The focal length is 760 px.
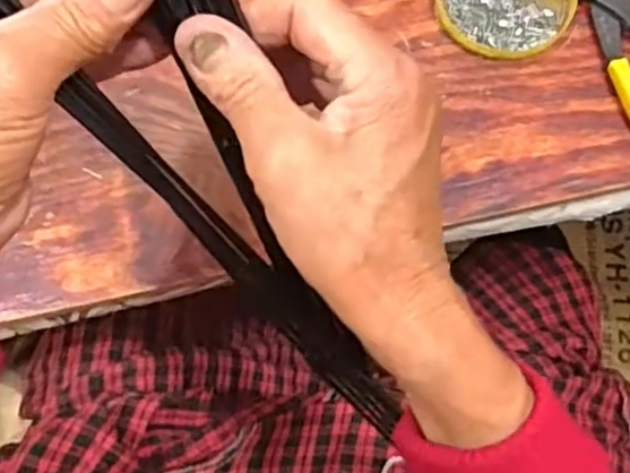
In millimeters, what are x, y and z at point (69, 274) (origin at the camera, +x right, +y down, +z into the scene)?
(-133, 20, 424)

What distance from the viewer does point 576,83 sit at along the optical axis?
435 mm

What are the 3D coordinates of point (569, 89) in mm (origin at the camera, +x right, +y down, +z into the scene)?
(151, -87, 435)

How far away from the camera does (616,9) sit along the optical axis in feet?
1.436

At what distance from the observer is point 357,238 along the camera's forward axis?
0.240m

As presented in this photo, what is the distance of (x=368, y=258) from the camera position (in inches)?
9.51

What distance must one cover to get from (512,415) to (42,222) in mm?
287

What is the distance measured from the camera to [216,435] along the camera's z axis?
54.5 cm

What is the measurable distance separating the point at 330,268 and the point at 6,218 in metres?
0.111

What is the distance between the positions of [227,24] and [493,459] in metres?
0.173

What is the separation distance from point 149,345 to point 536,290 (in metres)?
0.316

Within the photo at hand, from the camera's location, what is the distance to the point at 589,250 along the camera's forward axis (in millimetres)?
1174

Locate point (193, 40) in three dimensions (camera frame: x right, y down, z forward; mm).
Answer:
(-40, -66, 253)

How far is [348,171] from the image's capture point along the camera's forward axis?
0.786ft

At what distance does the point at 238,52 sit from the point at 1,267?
0.238 meters

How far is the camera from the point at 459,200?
421 mm

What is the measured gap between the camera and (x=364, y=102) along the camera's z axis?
24.6 cm
